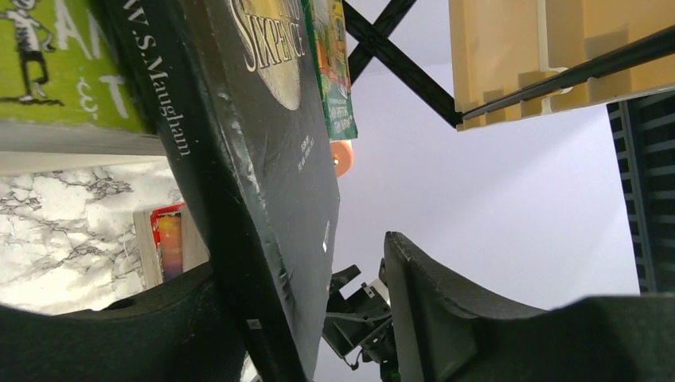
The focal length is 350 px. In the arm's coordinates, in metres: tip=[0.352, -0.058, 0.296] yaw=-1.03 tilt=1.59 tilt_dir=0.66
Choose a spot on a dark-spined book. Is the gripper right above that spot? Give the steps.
Dark-spined book: at (216, 53)
Spot straight below the gripper: (316, 238)
Gap right in the picture ≈ -0.089 m
Gap up in the picture ≈ -0.020 m (as if seen from straight overhead; perspective puts the point's pixel above the landing spot)
Picture right, in the arm's axes = (cos(yaw), sin(yaw)) = (cos(-1.03), sin(-1.03)) = (0.515, -0.857)
Picture up, in the arm's axes = (-sin(yaw), cos(yaw)) = (0.857, 0.515)
Move = gap right * picture right + gap up * picture up = -0.089 * (0.515, -0.857) + (-0.020) * (0.857, 0.515) = (-0.063, 0.066) m
Target = tip + move = (0.352, -0.058) + (-0.063, 0.066) = (0.289, 0.008) m
Length of the move = sqrt((-0.063)^2 + 0.066^2) = 0.091 m
Lined up (within 0.02 m)? 0.091 >= 0.02, so no
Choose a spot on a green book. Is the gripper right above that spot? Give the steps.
Green book: at (68, 111)
Spot straight below the gripper: (316, 238)
Gap right in the picture ≈ -0.091 m
Gap up in the picture ≈ -0.042 m (as if seen from straight overhead; perspective puts the point's pixel above the landing spot)
Picture right, in the arm's axes = (cos(yaw), sin(yaw)) = (cos(-1.03), sin(-1.03)) = (0.515, -0.857)
Picture up, in the arm's axes = (-sin(yaw), cos(yaw)) = (0.857, 0.515)
Move = gap right * picture right + gap up * picture up = -0.091 * (0.515, -0.857) + (-0.042) * (0.857, 0.515) = (-0.083, 0.056) m
Target = tip + move = (0.352, -0.058) + (-0.083, 0.056) = (0.269, -0.002) m
Length of the move = sqrt((-0.083)^2 + 0.056^2) = 0.100 m
Lined up (within 0.02 m)? 0.100 >= 0.02, so no
